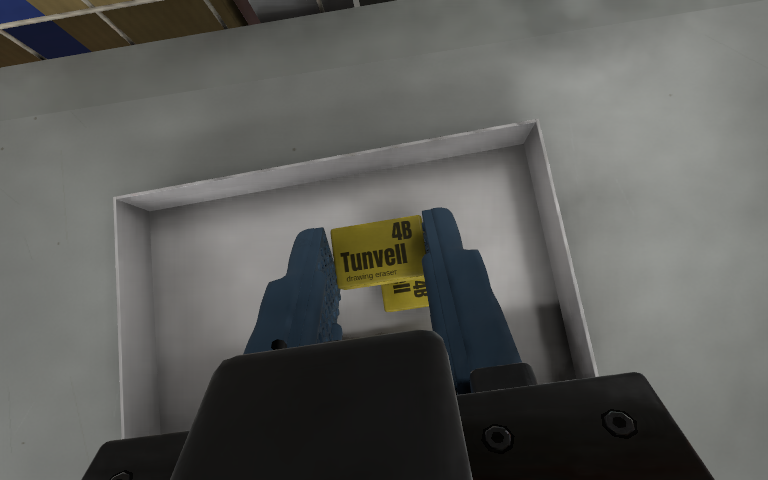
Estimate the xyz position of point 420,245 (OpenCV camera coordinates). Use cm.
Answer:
(1.3, 0.2, 15.6)

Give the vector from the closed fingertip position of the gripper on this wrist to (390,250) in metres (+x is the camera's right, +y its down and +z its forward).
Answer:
(0.004, 0.000, -0.002)

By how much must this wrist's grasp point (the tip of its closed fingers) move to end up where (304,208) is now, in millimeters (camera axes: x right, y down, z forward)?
(-39, -20, 58)

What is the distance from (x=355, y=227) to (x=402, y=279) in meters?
0.026

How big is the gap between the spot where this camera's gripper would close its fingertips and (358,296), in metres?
0.054

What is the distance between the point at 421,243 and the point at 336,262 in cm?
3.2

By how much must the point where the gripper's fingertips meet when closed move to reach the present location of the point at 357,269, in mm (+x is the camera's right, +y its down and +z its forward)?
(-8, 7, -2)

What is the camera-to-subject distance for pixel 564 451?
60mm

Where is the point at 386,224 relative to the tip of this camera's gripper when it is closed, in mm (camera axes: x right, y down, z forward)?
(3, -10, 0)

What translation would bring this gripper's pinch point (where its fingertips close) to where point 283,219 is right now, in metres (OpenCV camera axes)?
(-0.049, -0.014, 0.058)

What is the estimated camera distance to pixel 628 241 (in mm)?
198

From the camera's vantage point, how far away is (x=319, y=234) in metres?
0.147

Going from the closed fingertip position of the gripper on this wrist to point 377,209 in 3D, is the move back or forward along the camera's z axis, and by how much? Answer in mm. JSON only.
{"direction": "forward", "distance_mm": 54}

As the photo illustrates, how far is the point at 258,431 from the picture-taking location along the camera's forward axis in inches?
1.83

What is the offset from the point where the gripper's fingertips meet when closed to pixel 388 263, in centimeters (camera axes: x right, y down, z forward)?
(0.3, 0.5, -0.3)

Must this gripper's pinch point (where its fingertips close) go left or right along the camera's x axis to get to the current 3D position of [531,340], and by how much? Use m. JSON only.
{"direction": "right", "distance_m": 0.069}

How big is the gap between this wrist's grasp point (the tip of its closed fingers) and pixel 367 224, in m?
0.011

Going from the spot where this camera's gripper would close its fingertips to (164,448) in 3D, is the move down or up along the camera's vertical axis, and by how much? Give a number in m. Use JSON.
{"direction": "down", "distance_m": 0.032}

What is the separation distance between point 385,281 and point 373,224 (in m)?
0.022

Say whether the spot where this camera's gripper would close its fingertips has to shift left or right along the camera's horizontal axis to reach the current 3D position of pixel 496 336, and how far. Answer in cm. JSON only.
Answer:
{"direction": "right", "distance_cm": 2.7}
